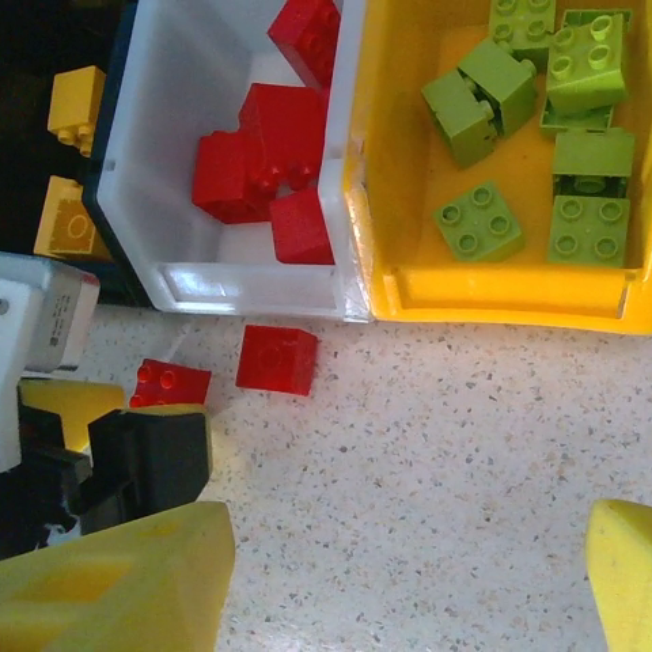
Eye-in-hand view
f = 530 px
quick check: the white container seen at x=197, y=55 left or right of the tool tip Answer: left
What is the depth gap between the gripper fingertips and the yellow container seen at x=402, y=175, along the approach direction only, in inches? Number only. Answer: 7
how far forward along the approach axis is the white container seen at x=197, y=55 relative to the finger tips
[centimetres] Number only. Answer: 25
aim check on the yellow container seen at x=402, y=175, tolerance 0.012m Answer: No
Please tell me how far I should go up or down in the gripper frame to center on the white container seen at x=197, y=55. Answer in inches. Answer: 3 up
